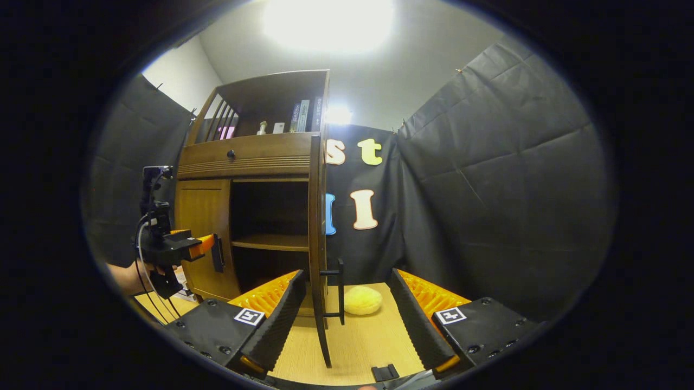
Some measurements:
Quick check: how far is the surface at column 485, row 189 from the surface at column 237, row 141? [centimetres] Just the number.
92.5
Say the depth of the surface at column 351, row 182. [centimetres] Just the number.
125.6
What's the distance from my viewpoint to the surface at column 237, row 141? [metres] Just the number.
0.463
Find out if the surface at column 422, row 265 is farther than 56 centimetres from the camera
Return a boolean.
True
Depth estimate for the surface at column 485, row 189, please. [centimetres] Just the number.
53.3
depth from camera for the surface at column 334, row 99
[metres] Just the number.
1.899
